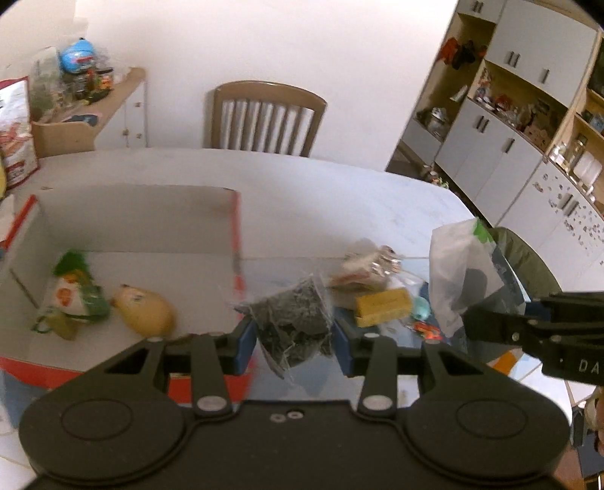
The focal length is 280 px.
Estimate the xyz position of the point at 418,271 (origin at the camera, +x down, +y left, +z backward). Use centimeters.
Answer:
(2.5, -21.3, -46.0)

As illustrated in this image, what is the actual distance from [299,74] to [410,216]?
838mm

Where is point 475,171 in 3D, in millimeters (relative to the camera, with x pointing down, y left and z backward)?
(-742, -1549, -2004)

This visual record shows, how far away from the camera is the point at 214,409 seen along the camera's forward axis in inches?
2.26

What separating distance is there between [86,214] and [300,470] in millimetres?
365

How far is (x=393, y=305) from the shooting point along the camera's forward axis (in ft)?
1.099

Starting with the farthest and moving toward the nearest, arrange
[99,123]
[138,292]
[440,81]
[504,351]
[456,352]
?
[440,81] → [99,123] → [138,292] → [504,351] → [456,352]

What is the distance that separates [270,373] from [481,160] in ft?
8.111

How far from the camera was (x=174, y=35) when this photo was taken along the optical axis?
744 mm

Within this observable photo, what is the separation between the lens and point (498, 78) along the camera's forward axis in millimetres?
1683

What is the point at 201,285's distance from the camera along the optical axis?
33.6 centimetres

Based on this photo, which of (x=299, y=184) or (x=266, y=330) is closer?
(x=266, y=330)

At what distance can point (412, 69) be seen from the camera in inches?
40.96

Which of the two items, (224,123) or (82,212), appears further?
(224,123)

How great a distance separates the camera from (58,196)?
0.809ft

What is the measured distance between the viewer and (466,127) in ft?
6.572

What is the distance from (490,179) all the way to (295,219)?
7.210 feet

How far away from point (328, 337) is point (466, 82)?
3.044 m

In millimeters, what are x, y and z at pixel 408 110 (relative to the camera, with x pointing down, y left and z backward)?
(-755, -576, -1221)

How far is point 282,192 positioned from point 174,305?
0.292 meters

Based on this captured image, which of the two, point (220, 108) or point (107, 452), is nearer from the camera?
point (107, 452)

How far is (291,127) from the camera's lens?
110.9 cm

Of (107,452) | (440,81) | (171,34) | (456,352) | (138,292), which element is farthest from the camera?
(440,81)
